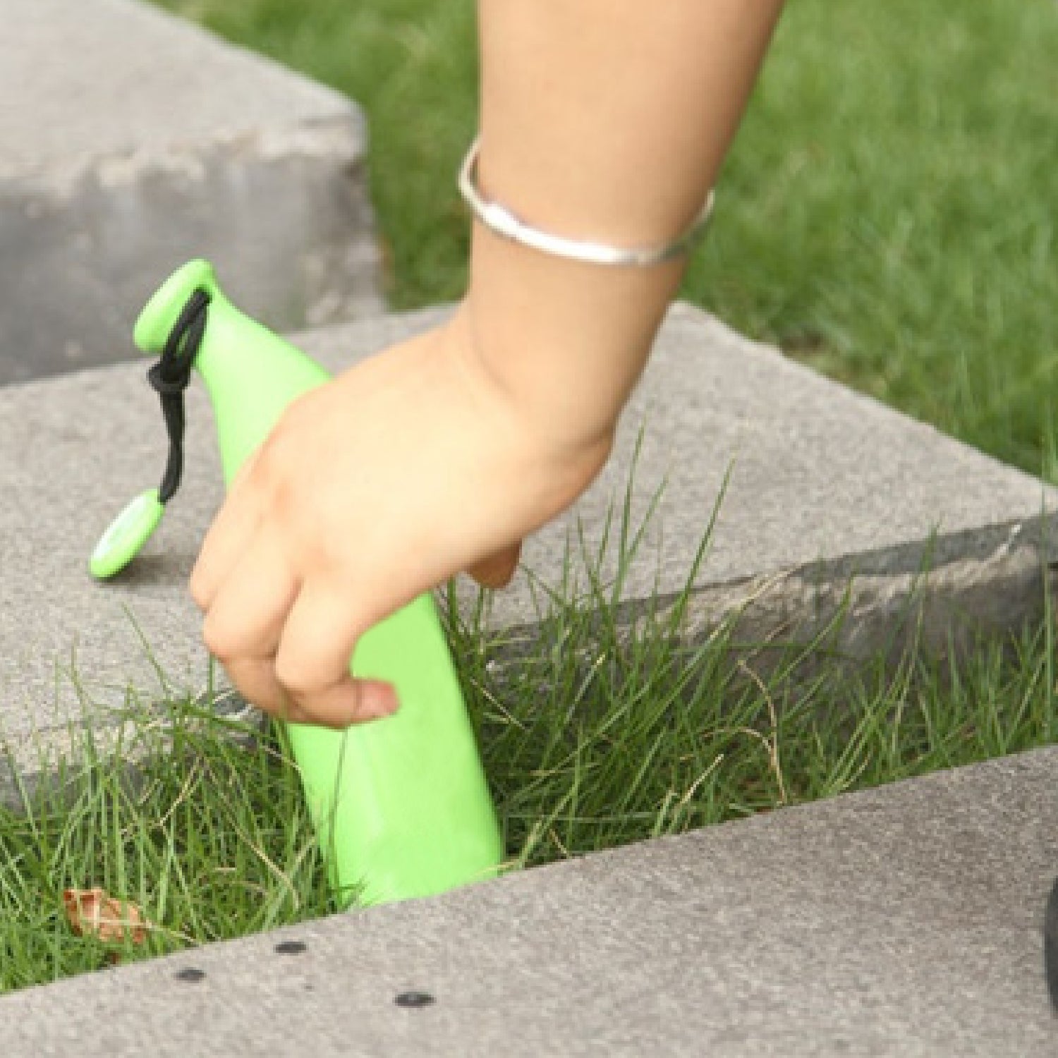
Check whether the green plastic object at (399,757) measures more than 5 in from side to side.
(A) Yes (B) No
B
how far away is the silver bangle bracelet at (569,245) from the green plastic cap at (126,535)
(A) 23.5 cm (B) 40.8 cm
B
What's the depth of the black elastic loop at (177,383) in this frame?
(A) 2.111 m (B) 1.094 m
B
